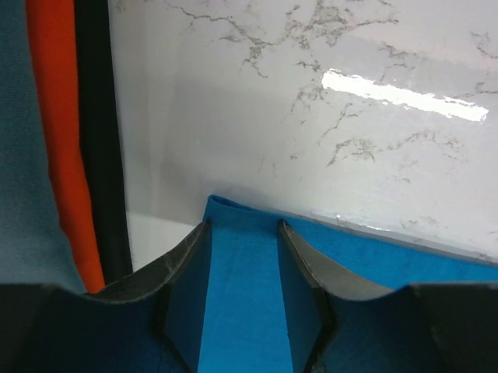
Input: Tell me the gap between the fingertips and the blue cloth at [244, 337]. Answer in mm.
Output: ~80 millimeters.
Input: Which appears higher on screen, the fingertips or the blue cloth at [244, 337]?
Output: The fingertips.
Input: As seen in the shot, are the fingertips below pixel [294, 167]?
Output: Yes.
